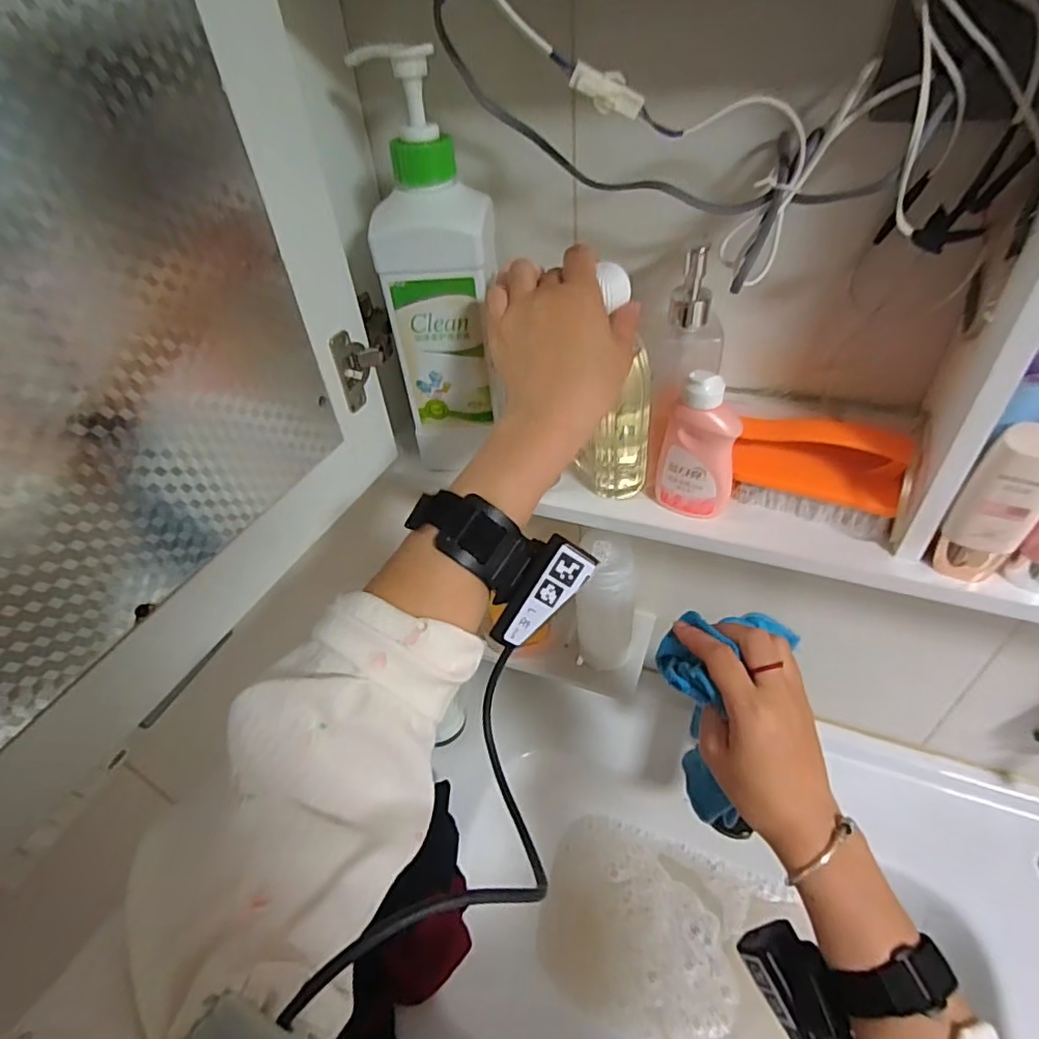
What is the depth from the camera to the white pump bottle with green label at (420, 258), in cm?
43.5
